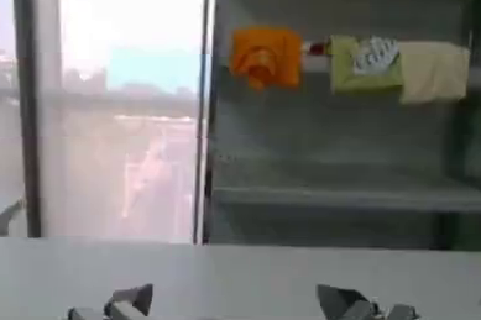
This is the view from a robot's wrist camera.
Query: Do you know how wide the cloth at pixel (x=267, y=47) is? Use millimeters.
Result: 181
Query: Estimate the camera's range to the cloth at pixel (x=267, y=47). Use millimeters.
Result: 1032
